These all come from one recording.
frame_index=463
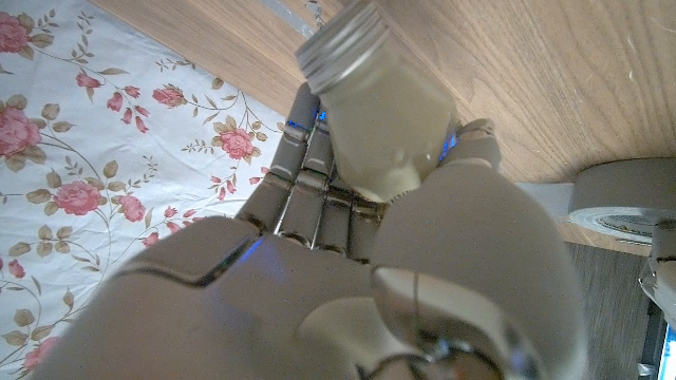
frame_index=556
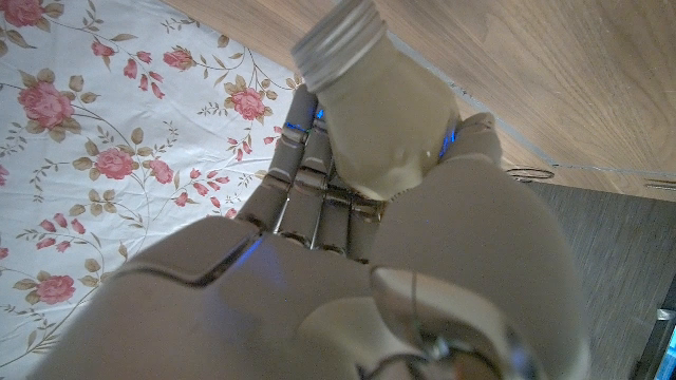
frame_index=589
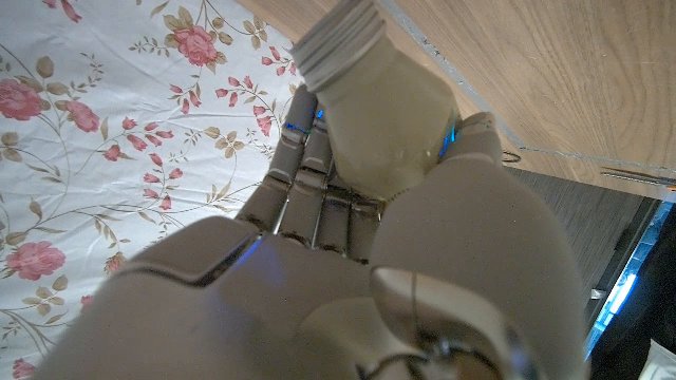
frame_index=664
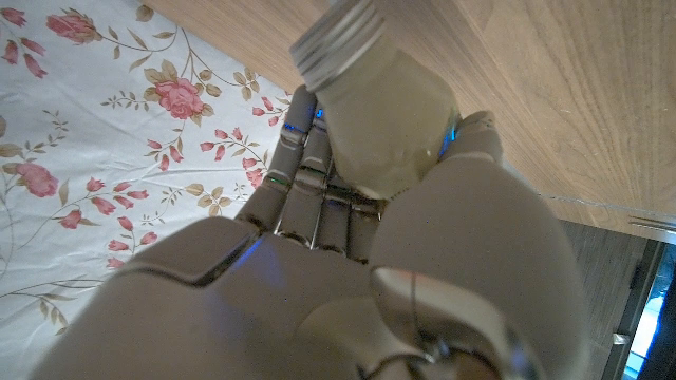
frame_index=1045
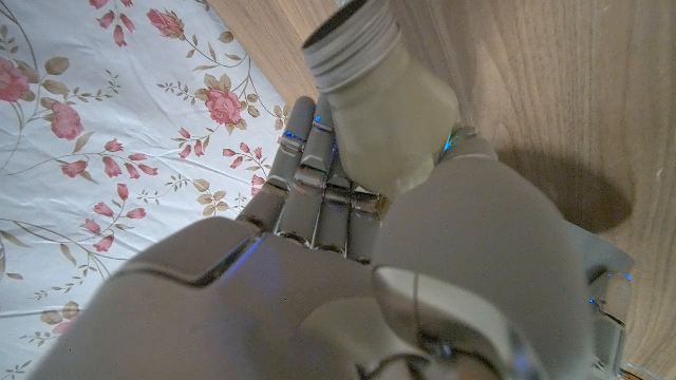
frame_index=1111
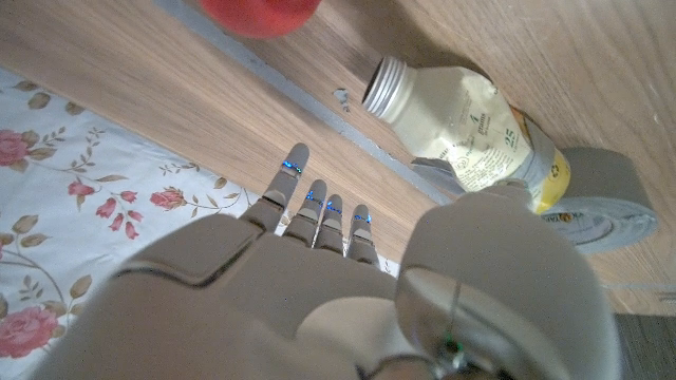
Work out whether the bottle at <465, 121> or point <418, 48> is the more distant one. Point <418, 48>.
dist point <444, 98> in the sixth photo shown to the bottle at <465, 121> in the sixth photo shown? 1.9 cm.
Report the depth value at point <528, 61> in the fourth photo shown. 17.1 cm.
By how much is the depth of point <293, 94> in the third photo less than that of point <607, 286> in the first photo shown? 78.9 cm.
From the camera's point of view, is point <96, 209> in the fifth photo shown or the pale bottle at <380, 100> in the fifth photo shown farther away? Point <96, 209> in the fifth photo shown.
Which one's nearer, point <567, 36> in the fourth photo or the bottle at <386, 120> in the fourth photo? The bottle at <386, 120> in the fourth photo.
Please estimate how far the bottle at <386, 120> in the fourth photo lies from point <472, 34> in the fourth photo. 13.4 cm.
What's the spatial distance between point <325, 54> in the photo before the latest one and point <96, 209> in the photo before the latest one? 41.8 cm.
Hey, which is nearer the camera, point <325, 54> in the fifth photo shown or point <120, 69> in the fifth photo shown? Point <325, 54> in the fifth photo shown.
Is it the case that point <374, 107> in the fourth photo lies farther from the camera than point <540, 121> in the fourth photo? No.
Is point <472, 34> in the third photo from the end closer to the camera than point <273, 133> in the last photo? Yes.
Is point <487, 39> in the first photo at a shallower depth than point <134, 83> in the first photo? Yes.
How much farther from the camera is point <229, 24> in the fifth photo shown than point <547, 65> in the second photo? 11.1 cm.
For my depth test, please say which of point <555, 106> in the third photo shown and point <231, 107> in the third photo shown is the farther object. Point <231, 107> in the third photo shown.
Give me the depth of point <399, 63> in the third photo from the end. 8.7 cm.
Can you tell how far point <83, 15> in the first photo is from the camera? 33.0 cm.
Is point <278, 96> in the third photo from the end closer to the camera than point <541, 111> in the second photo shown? No.
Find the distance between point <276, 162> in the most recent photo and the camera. 32.6 cm.
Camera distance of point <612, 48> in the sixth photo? 14.7 cm.
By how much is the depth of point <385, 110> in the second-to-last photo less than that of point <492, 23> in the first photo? 8.2 cm.
